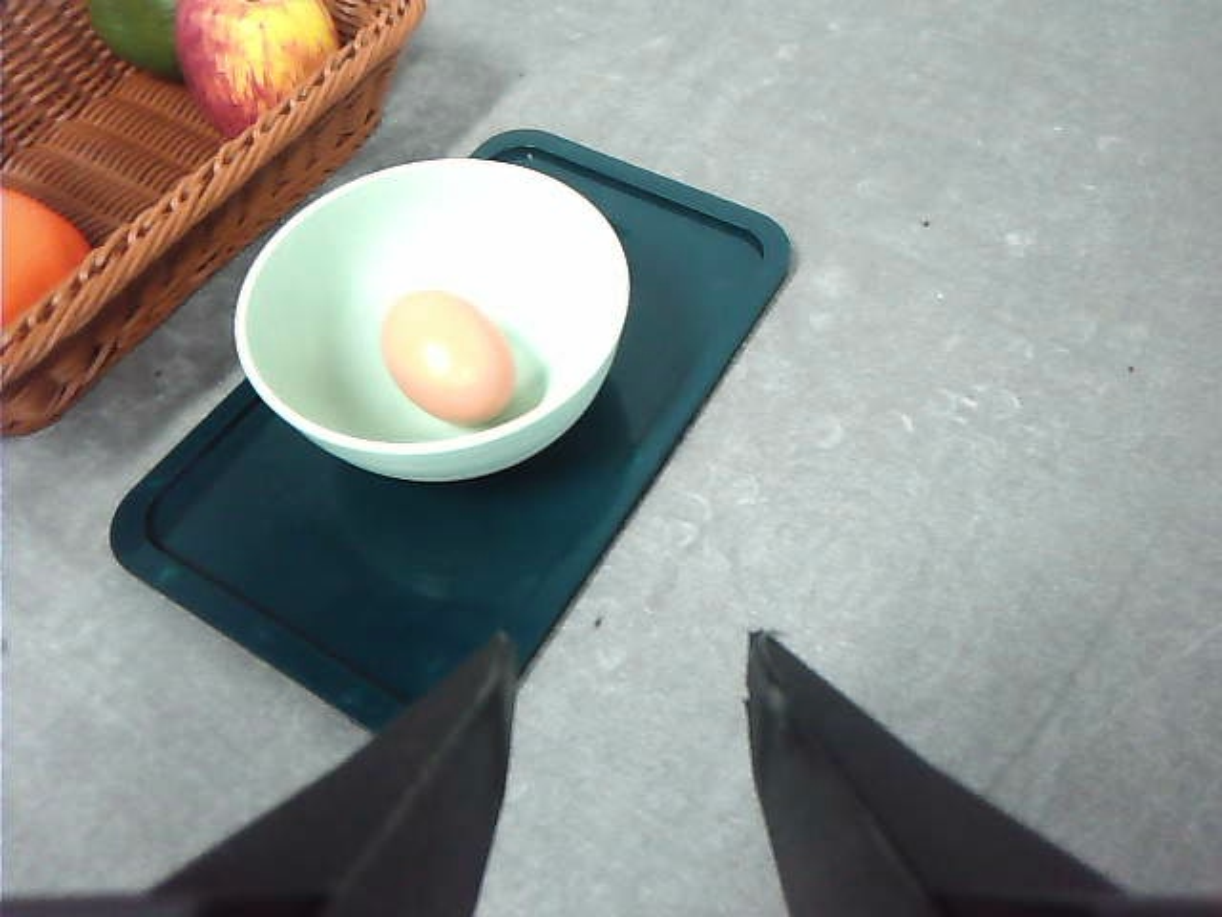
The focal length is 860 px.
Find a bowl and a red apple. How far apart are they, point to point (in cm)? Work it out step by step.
Bowl: pixel (493, 234), depth ≈ 33.7 cm
Red apple: pixel (249, 52), depth ≈ 36.0 cm
Gap in the image plane ≈ 13.2 cm
Depth gap = 36.0 - 33.7 = 2.3 cm
Total distance = sqrt(gap in the image plane^2 + depth gap^2) = sqrt(13.2^2 + 2.3^2) = 13.4 cm
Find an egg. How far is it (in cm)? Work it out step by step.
Position in the image: (447, 354)
Opposite edges: (394, 304), (501, 410)
Span in pixels = sqrt((501 - 394)^2 + (410 - 304)^2) = 151 px
True span ≈ 5.7 cm
Distance = focal length * true span / span in pixels = 860 * 5.7 / 151 = 32.5 cm
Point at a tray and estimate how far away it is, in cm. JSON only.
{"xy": [354, 577], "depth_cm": 30.6}
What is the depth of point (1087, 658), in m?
0.29
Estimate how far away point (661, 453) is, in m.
0.33
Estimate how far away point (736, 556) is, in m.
0.31
